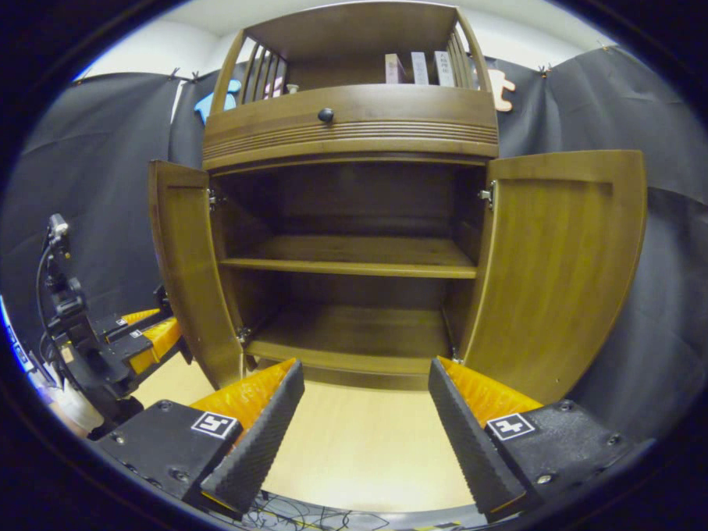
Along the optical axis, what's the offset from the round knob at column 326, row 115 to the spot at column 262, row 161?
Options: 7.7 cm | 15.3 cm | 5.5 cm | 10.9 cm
5.5 cm
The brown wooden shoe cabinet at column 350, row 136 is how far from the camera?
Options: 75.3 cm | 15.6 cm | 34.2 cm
34.2 cm
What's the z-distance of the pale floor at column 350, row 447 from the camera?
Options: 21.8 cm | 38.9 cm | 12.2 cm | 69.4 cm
38.9 cm
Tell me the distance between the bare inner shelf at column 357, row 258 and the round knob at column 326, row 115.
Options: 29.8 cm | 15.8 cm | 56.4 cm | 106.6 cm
29.8 cm
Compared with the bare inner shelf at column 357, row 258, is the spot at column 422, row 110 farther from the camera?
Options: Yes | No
No
